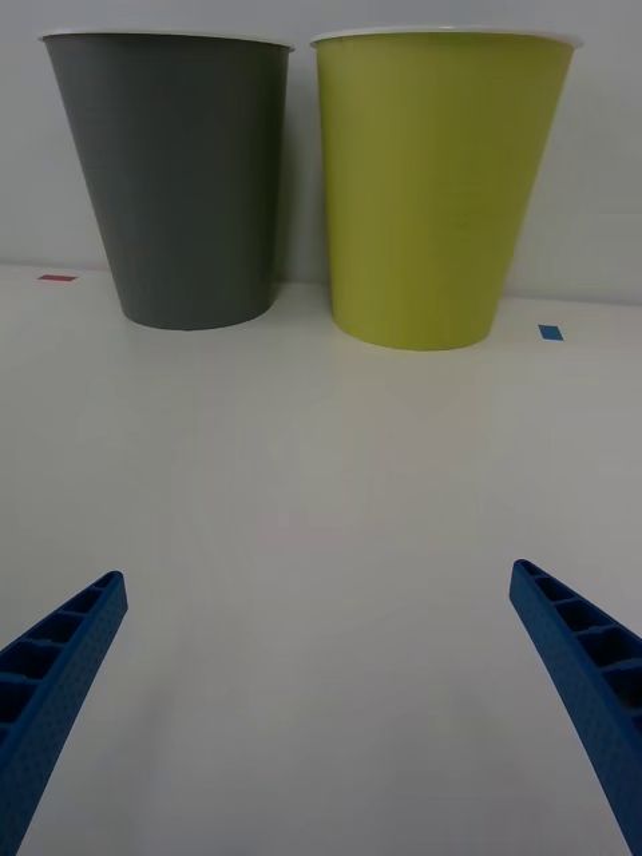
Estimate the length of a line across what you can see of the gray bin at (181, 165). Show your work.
Actual size ≈ 23.3 cm
Edge pixels: (150, 325), (167, 33)
Size in pixels = sqrt((167 - 150)^2 + (325 - 33)^2) = 292 px
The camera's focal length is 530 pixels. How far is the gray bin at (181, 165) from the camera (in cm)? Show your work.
Distance = focal length * actual size / size in pixels = 530 * 23.3 / 292 = 42.3 cm
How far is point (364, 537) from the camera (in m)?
0.273
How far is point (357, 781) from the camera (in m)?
0.175
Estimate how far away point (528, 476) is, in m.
0.319
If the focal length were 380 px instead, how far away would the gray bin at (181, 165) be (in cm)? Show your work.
Distance = focal length * actual size / size in pixels = 380 * 23.3 / 292 = 30.3 cm
